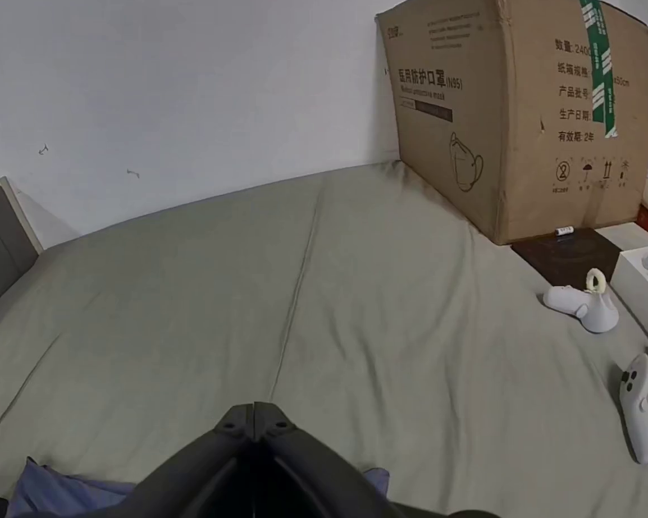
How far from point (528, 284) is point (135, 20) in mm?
1219

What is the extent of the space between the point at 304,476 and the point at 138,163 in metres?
1.153

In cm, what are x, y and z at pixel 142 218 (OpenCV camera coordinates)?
(-64.6, -15.5, 101.2)

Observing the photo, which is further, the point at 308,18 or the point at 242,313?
the point at 308,18

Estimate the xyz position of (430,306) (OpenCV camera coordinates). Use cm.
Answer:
(16.1, 6.8, 46.4)

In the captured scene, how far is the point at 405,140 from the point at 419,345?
776mm

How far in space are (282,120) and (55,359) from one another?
0.920 metres

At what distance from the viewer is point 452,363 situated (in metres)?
0.374

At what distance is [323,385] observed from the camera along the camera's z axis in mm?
371

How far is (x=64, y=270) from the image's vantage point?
769mm

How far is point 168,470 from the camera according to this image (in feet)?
0.202

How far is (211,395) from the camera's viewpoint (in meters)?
0.368

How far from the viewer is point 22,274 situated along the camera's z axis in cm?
85.4

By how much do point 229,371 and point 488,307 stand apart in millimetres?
387

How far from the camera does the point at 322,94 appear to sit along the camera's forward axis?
0.945 metres

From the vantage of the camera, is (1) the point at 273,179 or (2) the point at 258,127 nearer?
(2) the point at 258,127

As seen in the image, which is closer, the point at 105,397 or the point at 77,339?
the point at 105,397

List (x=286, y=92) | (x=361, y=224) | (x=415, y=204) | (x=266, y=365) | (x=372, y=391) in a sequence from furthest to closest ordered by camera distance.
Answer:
(x=286, y=92)
(x=415, y=204)
(x=361, y=224)
(x=266, y=365)
(x=372, y=391)

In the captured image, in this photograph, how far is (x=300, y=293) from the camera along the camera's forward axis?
53.0 cm

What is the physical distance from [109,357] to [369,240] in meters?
0.536

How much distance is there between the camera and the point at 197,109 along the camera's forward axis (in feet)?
2.955

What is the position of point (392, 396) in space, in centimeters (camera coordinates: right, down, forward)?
(8.5, 15.6, 34.7)

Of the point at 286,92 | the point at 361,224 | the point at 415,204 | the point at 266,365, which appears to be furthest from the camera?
the point at 286,92
